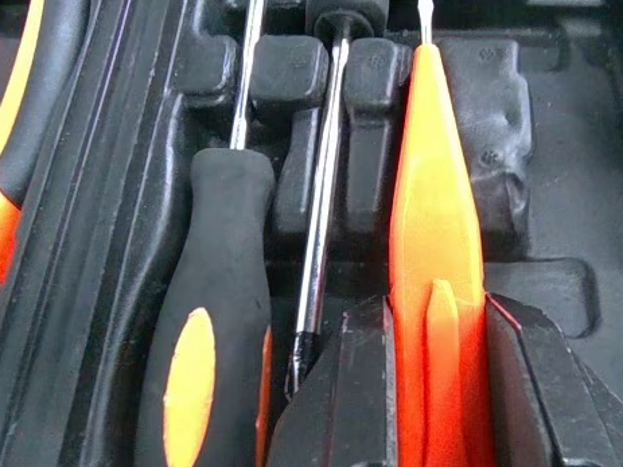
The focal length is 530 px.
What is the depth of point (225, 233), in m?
0.103
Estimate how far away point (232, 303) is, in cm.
9.8
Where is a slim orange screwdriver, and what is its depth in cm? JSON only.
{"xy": [435, 365], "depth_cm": 8.6}
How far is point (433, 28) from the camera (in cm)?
13.9
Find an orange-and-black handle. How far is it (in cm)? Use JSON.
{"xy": [203, 405], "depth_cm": 9.0}
